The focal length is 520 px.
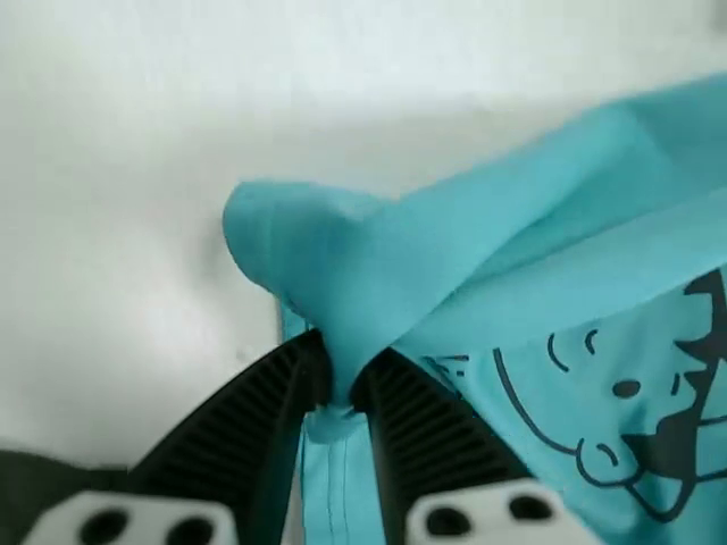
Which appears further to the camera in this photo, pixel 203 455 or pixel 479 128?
pixel 479 128

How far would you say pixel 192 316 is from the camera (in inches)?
7.47

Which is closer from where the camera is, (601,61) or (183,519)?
(183,519)

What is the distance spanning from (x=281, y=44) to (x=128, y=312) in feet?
0.354

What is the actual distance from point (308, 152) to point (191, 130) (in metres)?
0.038

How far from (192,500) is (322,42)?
131 mm

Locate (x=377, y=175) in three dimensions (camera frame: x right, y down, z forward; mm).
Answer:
(9, -30, 173)

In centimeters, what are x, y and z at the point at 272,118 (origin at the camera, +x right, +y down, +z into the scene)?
(-2.5, -4.7, 16.6)

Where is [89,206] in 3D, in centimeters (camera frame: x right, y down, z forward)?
(-8.9, -2.0, 17.7)

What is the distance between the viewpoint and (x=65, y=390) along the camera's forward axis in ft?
0.662

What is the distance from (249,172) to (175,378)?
8.6cm

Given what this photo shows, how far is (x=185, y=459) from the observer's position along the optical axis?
8.6 cm

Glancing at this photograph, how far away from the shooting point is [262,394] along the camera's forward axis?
10.4 cm

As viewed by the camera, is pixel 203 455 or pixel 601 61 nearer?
pixel 203 455

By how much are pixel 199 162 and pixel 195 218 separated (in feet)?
0.063

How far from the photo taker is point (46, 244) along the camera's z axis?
0.596 feet

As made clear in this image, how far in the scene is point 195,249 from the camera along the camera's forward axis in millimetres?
181

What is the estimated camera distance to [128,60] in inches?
6.32

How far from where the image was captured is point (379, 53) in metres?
0.159

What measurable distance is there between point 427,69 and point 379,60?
0.049ft

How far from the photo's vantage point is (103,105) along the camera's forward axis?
0.542 feet
